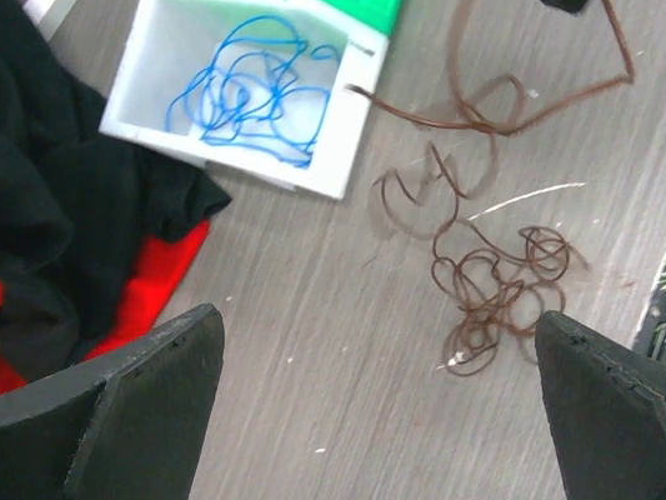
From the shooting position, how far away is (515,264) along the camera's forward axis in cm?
35.2

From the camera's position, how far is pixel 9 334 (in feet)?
1.358

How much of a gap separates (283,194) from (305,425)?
0.177 meters

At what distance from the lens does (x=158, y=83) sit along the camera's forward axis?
43.0 centimetres

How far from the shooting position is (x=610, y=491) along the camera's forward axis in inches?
3.70

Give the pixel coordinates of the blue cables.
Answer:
(249,88)

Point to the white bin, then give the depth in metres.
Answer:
(233,155), 0.361 metres

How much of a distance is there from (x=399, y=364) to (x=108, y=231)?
25.4cm

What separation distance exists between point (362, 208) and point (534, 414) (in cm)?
18.6

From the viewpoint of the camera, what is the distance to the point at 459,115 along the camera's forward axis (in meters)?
0.381

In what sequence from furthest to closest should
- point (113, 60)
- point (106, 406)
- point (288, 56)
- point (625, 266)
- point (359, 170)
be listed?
1. point (113, 60)
2. point (288, 56)
3. point (359, 170)
4. point (625, 266)
5. point (106, 406)

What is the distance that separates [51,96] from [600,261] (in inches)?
18.65

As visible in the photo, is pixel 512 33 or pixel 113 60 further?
pixel 113 60

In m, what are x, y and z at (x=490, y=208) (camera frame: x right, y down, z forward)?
(0.109, -0.029, 0.364)

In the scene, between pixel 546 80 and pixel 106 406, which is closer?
pixel 106 406

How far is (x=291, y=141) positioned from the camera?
0.427 meters

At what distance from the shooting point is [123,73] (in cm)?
40.9

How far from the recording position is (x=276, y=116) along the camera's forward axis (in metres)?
0.433

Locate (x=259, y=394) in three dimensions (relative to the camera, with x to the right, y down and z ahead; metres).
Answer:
(-0.055, 0.111, 0.421)
